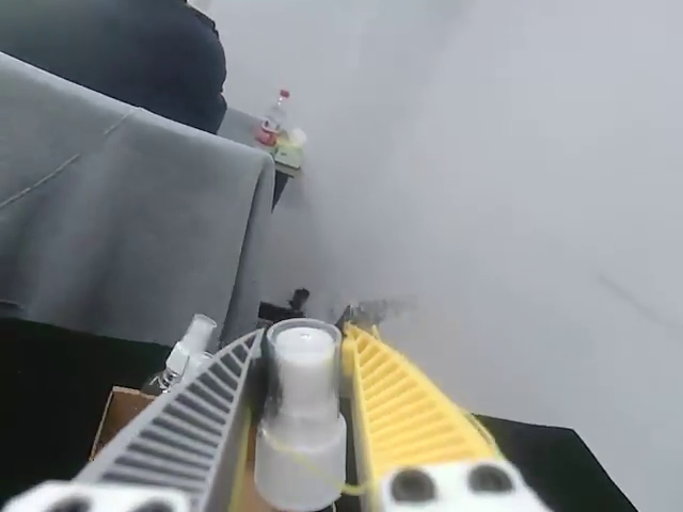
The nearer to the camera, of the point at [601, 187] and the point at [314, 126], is the point at [601, 187].
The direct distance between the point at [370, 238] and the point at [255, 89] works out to 4 feet.
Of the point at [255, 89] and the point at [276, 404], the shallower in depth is the point at [276, 404].
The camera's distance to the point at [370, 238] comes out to 5 feet.
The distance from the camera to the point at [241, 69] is 8 feet.
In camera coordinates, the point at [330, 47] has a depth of 8 feet.
